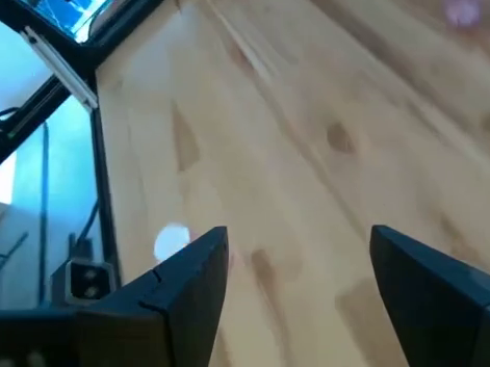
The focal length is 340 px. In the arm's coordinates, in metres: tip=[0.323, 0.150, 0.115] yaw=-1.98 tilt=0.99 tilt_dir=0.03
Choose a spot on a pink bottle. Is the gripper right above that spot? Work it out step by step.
Pink bottle: at (459, 21)
Going straight down, the gripper lands at: (403, 296)
Offset right in the image: about 0.078 m
Offset up in the image: about 0.192 m
Image right, in the arm's axes = (cos(yaw), sin(yaw)) = (cos(-1.98), sin(-1.98)) = (-0.398, -0.917)
Image up, in the arm's axes = (-sin(yaw), cos(yaw)) = (0.917, -0.398)
Move = offset right * image right + offset up * image up = 0.078 * (-0.398, -0.917) + 0.192 * (0.917, -0.398) = (0.145, -0.148) m
Target = tip + move = (0.323, 0.150) + (0.145, -0.148) = (0.468, 0.002) m
Distance to move = sqrt(0.145^2 + (-0.148)^2) = 0.207 m
Lined up (within 0.02 m)? 0.207 >= 0.02, so no
